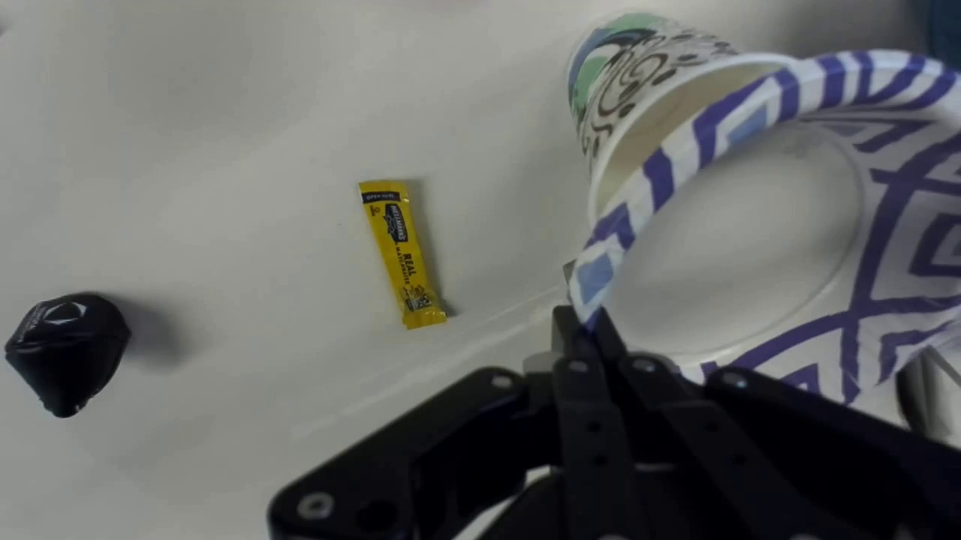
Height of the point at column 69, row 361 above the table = 4.6 cm
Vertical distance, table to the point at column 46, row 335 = 4.1 cm
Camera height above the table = 27.3 cm
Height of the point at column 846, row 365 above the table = 14.9 cm
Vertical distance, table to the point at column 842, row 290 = 13.1 cm
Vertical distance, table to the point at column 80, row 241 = 0.0 cm
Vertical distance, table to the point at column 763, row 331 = 13.0 cm
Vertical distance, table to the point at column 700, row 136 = 15.8 cm
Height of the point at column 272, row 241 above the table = 0.0 cm
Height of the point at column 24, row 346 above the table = 4.6 cm
